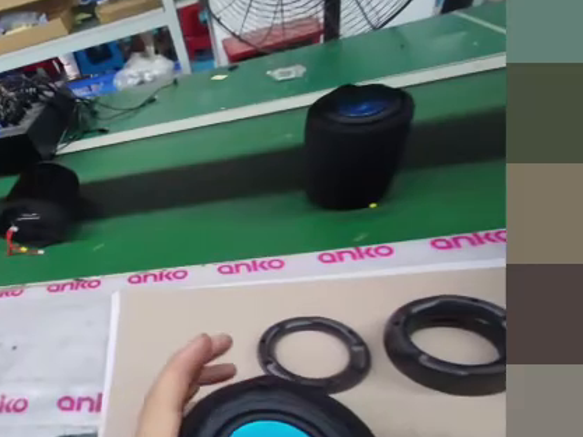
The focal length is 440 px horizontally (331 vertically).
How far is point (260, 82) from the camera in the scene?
2.861 ft

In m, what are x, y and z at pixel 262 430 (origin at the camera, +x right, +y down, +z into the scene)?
(-0.009, 0.118, 0.180)

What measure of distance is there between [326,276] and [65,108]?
0.651 meters

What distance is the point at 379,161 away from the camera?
0.492m

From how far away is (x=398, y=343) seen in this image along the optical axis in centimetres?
33.5

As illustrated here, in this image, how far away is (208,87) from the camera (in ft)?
2.898

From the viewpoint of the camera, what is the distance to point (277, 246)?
1.709 ft

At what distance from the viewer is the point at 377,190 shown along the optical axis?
0.527 meters

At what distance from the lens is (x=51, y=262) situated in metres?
0.515

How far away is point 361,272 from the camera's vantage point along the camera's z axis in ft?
1.436

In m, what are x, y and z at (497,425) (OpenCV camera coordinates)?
(0.122, 0.173, 0.318)

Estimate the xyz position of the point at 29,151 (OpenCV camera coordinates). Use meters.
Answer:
(-0.414, -0.156, 0.647)

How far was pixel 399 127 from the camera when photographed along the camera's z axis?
1.493ft
